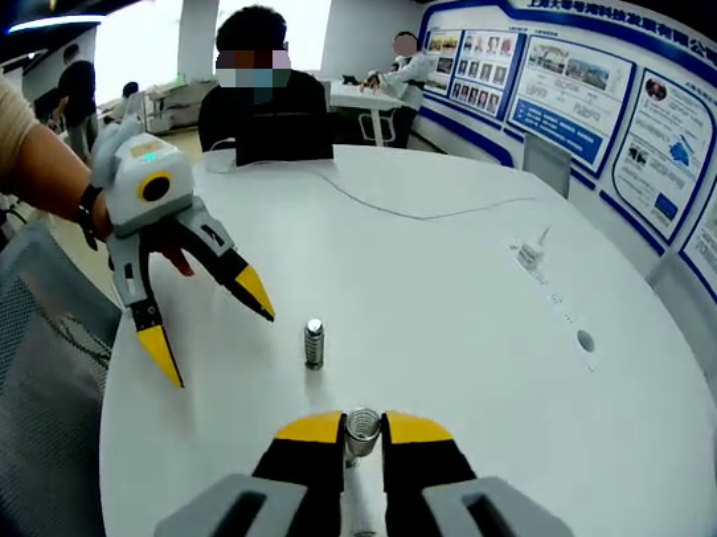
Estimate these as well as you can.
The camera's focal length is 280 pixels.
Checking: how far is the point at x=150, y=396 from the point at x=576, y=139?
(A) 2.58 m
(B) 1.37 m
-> A
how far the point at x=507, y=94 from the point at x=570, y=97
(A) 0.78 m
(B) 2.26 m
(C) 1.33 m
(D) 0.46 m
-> A
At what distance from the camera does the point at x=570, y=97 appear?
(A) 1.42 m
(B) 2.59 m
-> A
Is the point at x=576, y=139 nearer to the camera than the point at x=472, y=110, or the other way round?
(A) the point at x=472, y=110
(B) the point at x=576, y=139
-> B
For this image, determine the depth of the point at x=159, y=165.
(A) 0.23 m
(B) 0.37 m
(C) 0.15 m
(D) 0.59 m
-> C
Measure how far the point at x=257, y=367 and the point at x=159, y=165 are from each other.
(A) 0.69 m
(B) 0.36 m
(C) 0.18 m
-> C
